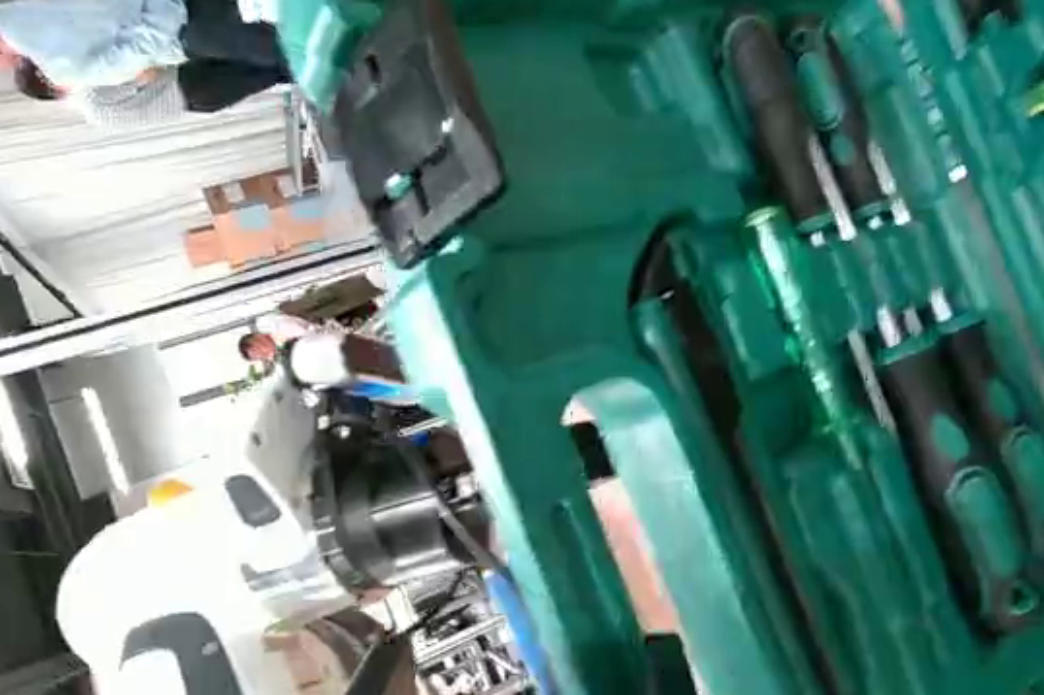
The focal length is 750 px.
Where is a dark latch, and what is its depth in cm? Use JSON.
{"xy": [416, 113], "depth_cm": 14.3}
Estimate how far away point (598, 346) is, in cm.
17.3
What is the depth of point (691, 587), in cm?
18.8
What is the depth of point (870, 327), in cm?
22.9
